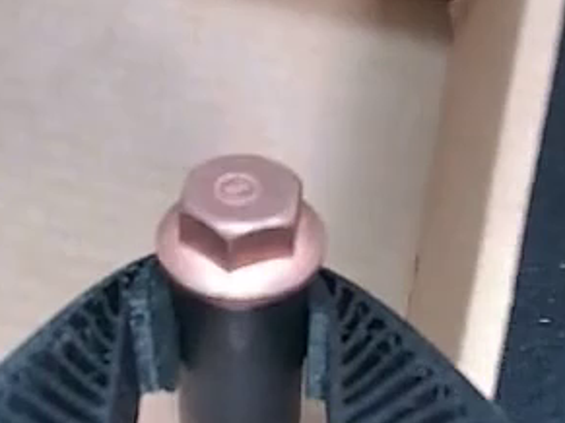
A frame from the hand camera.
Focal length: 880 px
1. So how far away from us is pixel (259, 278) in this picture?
About 11.6 cm.
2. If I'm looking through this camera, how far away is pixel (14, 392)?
The camera is 10.0 cm from pixel (14, 392).
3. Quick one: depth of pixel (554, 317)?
Close to 17.7 cm.
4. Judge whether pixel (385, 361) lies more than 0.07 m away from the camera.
Yes.
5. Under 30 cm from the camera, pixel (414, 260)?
Yes.
